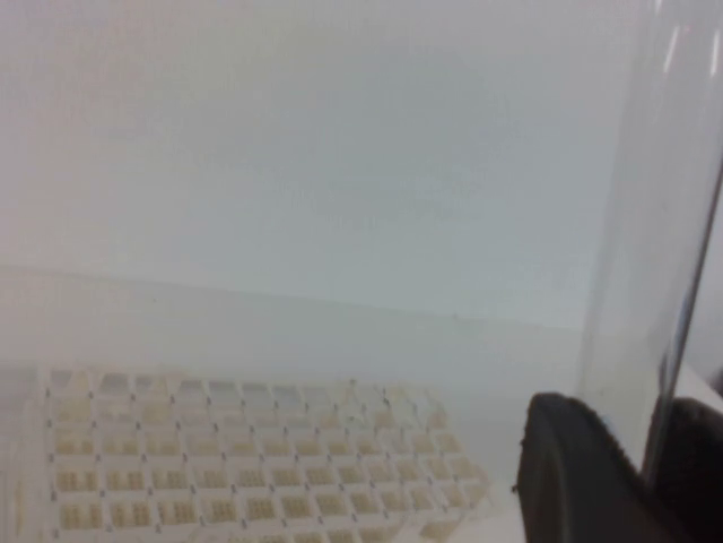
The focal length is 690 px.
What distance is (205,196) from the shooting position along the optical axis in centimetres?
50.8

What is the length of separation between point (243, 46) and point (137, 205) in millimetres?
135

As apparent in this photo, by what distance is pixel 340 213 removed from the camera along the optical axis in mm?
560

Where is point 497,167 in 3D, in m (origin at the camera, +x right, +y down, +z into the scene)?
(0.115, -0.095, 0.591)

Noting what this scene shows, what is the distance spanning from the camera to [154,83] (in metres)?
0.450

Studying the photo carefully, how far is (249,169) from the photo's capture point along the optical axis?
1.668ft

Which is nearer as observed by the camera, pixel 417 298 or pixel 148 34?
pixel 148 34

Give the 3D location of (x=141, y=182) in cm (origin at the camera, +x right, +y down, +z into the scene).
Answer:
(-15.6, -6.8, 48.5)

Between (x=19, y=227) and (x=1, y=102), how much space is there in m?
0.088

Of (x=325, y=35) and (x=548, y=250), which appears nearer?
(x=325, y=35)

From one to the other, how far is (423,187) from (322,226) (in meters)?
0.091

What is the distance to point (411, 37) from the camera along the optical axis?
1.628 ft

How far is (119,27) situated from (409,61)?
0.201 metres

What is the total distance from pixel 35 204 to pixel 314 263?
0.215m

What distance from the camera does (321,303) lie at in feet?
1.992

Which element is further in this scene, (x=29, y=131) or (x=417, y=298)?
(x=417, y=298)

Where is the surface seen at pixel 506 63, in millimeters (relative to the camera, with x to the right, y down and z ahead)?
(111, -167, 536)

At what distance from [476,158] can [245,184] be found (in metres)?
0.196

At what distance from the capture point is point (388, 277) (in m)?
0.616

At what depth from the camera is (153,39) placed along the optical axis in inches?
17.11

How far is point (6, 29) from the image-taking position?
401 mm
